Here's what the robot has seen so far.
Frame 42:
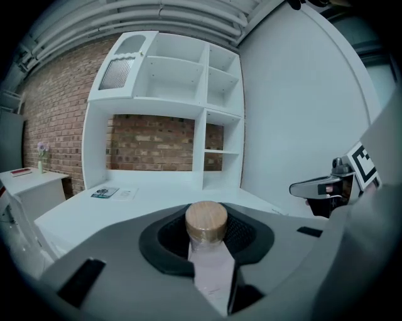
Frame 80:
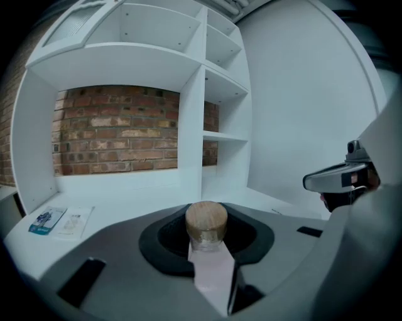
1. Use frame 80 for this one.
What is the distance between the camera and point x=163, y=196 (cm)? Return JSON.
{"estimate_cm": 35}
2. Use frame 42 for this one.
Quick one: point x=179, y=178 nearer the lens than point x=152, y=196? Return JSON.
{"estimate": false}
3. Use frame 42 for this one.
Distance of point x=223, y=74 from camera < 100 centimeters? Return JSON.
{"estimate": true}
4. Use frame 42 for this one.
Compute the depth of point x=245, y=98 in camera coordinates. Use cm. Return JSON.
{"estimate_cm": 95}
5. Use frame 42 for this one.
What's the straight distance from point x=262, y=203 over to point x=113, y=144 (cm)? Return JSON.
{"estimate_cm": 111}
